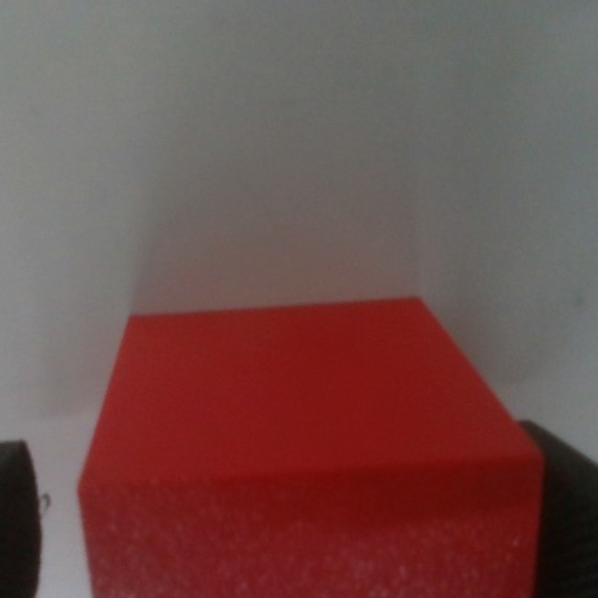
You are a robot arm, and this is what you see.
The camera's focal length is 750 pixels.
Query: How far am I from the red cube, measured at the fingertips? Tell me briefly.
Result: Looks like 27 mm.
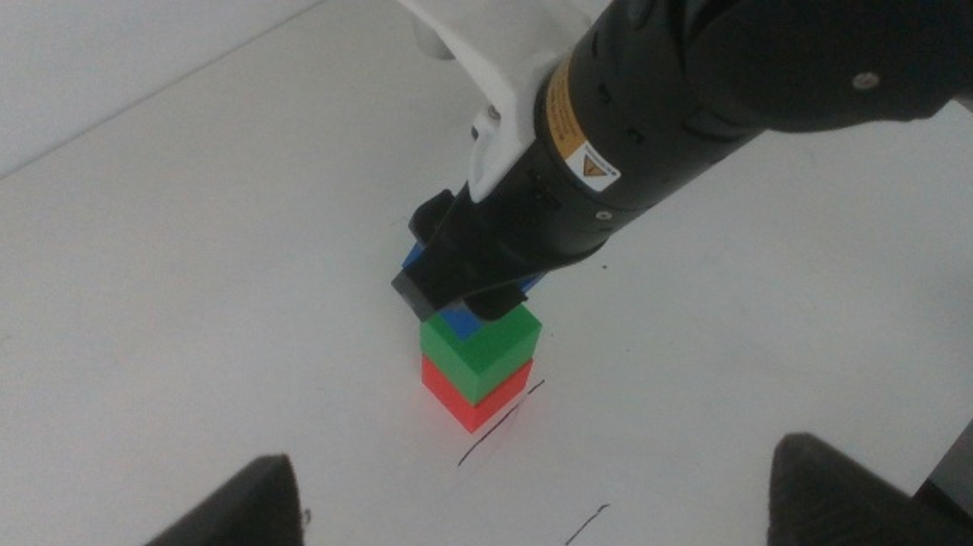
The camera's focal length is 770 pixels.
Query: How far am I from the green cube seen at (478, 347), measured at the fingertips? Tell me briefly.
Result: Looks like 289 mm.
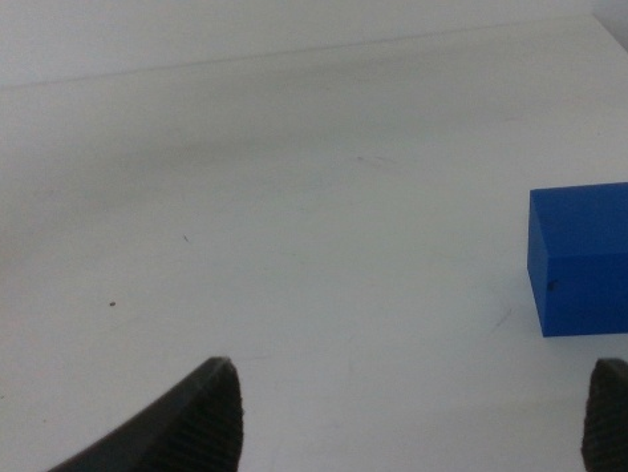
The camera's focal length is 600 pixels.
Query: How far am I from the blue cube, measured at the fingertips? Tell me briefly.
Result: Looks like 163 mm.
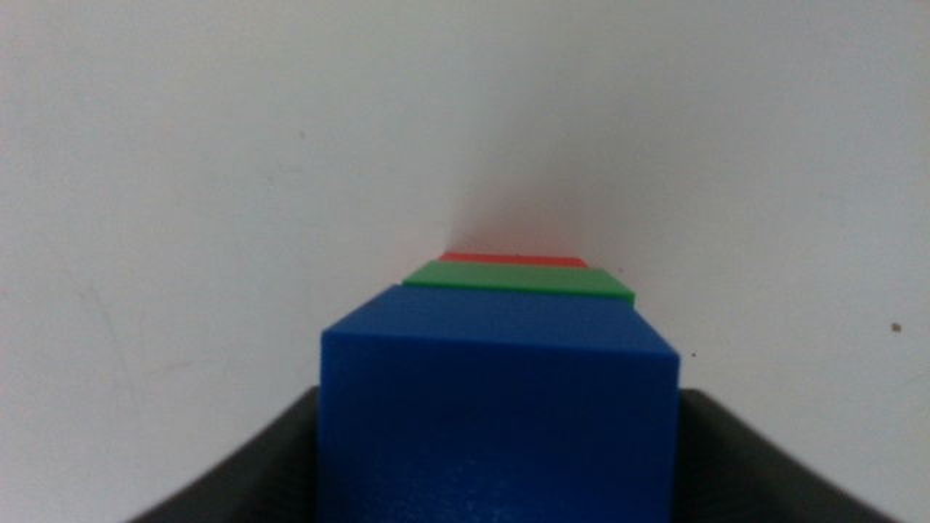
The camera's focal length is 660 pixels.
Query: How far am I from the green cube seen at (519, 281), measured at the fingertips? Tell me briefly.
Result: Looks like 56 mm.
